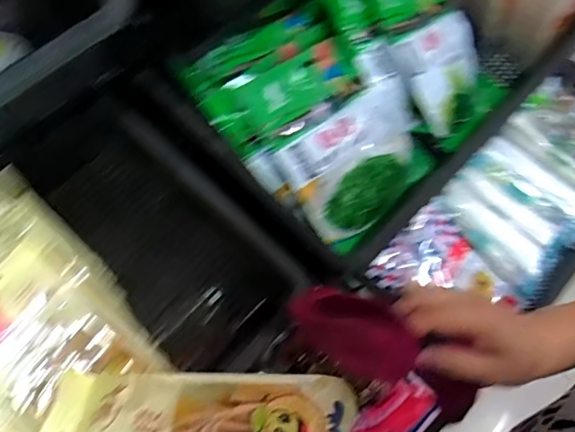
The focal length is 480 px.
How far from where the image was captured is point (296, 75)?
22.57 inches

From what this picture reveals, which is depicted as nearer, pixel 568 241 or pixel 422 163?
pixel 422 163

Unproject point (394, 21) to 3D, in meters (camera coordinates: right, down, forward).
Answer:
(0.140, -0.255, 0.622)

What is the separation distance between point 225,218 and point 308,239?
0.096 meters

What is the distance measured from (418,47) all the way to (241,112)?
251mm

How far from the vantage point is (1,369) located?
48.2 cm

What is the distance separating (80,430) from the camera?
33.7 centimetres

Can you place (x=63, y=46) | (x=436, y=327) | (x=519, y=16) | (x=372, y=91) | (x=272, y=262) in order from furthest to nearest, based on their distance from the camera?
(x=519, y=16)
(x=372, y=91)
(x=272, y=262)
(x=63, y=46)
(x=436, y=327)

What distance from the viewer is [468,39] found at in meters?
0.680

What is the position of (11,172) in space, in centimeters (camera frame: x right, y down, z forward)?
(-29.5, -4.7, 54.7)

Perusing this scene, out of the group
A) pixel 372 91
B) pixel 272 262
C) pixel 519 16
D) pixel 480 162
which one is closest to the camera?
pixel 272 262

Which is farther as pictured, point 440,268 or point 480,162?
point 480,162

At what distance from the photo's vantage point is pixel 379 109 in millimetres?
607

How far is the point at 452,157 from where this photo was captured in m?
0.632

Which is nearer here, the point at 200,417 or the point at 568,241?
the point at 200,417

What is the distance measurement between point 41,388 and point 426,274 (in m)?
0.538

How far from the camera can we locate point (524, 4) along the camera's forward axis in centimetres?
71.1

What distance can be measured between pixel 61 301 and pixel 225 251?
0.221m

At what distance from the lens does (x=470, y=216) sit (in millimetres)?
791

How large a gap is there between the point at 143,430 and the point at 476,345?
23.0 cm

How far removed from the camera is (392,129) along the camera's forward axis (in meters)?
0.619

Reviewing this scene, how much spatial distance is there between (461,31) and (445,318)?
19.45 inches

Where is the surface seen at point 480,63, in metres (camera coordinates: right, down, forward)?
(0.298, -0.235, 0.720)
